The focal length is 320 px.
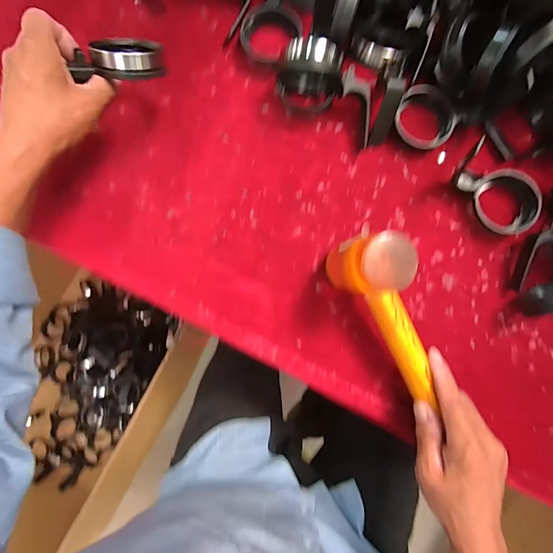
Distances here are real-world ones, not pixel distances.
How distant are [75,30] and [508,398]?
67.7 cm

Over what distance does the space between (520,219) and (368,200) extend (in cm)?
18.1

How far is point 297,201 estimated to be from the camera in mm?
387

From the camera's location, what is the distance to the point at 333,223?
0.386 metres

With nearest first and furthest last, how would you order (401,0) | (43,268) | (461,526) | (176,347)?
1. (461,526)
2. (401,0)
3. (176,347)
4. (43,268)

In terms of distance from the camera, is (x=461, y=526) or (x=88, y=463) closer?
(x=461, y=526)

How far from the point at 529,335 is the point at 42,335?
4.093 feet

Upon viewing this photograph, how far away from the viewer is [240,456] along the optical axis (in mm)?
503

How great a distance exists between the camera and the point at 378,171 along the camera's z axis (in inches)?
15.57

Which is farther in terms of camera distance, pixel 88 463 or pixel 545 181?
pixel 88 463

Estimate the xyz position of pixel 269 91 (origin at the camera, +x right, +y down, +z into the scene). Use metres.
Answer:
(-0.009, -0.228, 0.401)

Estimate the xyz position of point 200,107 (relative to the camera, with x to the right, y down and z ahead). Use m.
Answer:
(-0.092, -0.206, 0.396)

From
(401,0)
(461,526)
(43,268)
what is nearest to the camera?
(461,526)

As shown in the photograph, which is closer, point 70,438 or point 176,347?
point 176,347

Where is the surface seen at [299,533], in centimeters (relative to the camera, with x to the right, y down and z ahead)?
(2.4, 26.7, 33.8)

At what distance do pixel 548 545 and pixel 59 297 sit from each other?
4.829 ft

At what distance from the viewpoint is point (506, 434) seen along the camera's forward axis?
0.370m

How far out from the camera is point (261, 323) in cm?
37.1

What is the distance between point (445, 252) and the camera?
0.390m

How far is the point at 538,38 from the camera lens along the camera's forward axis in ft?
1.052

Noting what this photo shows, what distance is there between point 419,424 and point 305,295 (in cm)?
17.4

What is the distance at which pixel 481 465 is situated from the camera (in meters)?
0.282

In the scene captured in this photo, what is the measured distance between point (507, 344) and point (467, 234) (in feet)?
0.451
